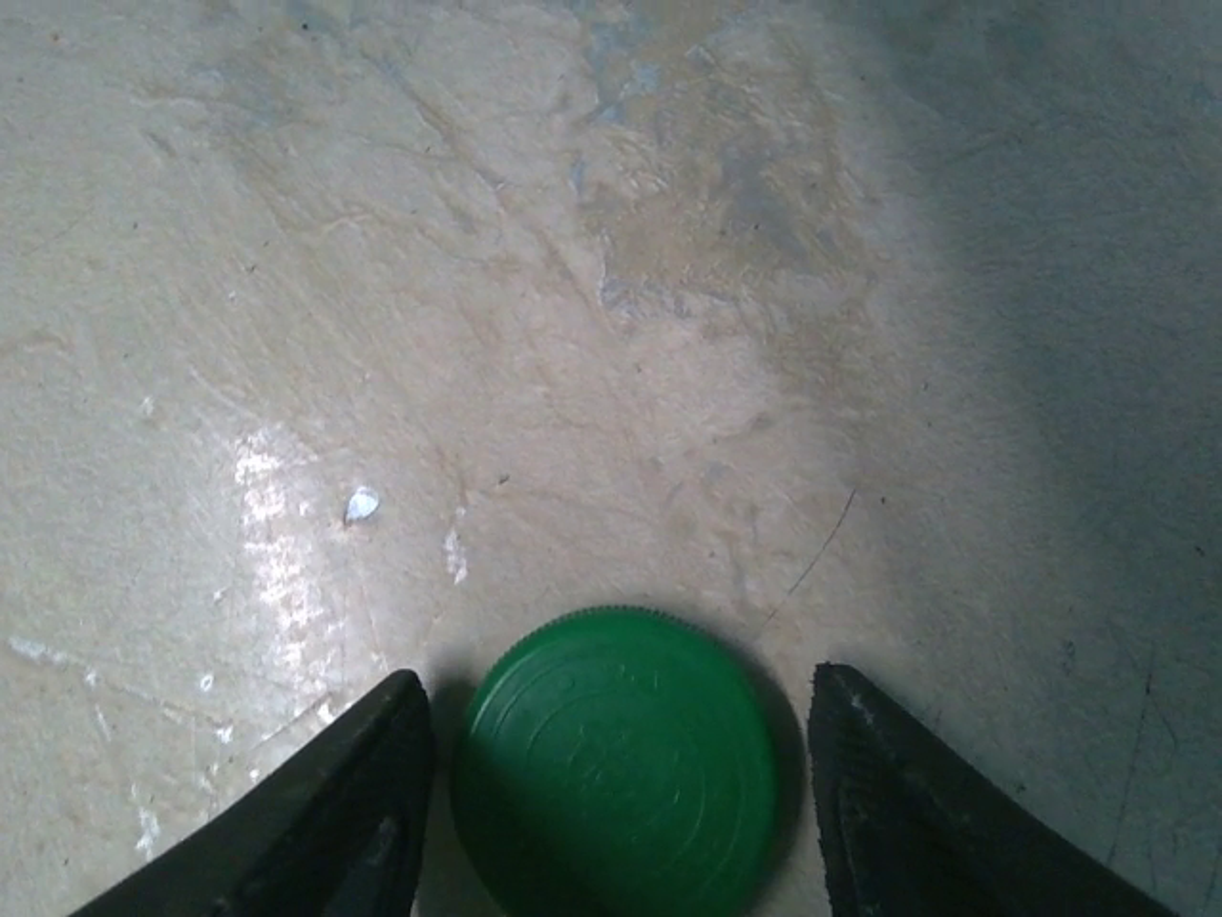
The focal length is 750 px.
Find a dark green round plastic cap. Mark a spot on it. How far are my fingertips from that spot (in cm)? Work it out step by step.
Where the fingertips would meet: pixel (622, 709), depth ≈ 9.6 cm
Dark green round plastic cap: pixel (613, 782), depth ≈ 9.1 cm
Forward = object depth - fingertip depth = 9.1 - 9.6 = -0.5 cm
Right of the fingertips ≈ -0.1 cm
Down from the fingertips ≈ 0.7 cm
Straight-line distance = sqrt(forward^2 + right^2 + down^2) = sqrt((-0.5)^2 + (-0.1)^2 + 0.7^2) = 0.9 cm
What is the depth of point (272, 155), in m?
0.12
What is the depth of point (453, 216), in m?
0.12
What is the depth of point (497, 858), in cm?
9.0
